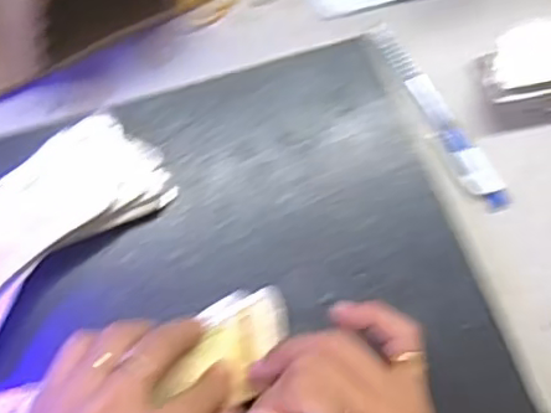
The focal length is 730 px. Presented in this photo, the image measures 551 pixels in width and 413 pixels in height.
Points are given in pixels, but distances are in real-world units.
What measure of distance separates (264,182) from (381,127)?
7.5 cm

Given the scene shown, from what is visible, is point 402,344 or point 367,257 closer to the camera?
point 402,344

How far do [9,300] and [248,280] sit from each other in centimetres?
12.5

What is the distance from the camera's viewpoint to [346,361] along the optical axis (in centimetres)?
32.7

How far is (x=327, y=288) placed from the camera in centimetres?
39.7

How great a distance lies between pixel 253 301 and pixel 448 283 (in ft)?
0.349

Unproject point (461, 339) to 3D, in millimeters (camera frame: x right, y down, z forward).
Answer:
(96, 69, 395)

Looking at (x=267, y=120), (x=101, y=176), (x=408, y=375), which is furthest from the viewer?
(x=267, y=120)

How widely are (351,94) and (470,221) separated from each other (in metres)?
0.100

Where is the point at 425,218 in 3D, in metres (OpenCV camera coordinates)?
(0.082, 0.006, 0.414)

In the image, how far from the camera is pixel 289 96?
0.421m

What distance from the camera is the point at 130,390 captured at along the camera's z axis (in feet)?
1.001

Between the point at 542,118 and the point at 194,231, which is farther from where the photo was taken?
the point at 542,118

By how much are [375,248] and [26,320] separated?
190 millimetres

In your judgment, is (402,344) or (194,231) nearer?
(402,344)

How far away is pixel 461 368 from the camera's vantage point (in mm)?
391

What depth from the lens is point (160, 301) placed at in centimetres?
39.2

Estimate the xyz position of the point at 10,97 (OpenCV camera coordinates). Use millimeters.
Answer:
(-165, -68, 435)

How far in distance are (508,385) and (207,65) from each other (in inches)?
9.99

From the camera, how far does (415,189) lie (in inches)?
16.49

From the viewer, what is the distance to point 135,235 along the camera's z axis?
15.55 inches

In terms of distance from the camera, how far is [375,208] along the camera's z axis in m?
0.412

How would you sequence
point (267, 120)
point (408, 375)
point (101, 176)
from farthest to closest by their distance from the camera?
point (267, 120) → point (101, 176) → point (408, 375)
